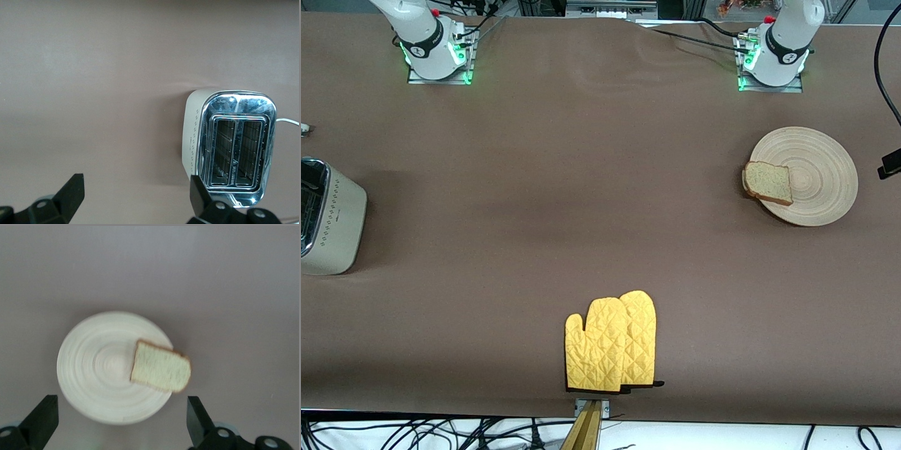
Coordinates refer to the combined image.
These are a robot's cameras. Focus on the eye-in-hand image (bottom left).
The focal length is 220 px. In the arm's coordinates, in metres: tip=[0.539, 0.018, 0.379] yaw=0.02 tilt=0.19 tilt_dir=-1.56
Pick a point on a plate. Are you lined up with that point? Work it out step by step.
Plate: pixel (96, 371)
Spot straight below the gripper: (133, 299)
Gap right in the image ≈ -0.101 m
Gap up in the image ≈ -0.185 m
Image right, in the arm's axes = (cos(yaw), sin(yaw)) = (cos(0.02), sin(0.02)) = (1.000, 0.020)
Image up, in the arm's axes = (-sin(yaw), cos(yaw)) = (-0.020, 1.000)
Move = gap right × image right + gap up × image up = -0.101 × (1.000, 0.020) + (-0.185) × (-0.020, 1.000) = (-0.097, -0.187) m
New position = tip + move = (0.539, 0.018) + (-0.097, -0.187) = (0.442, -0.169) m
Distance to move = √((-0.097)² + (-0.187)²) = 0.211 m
Lined up (within 0.02 m)? 0.211 ≥ 0.02, so no
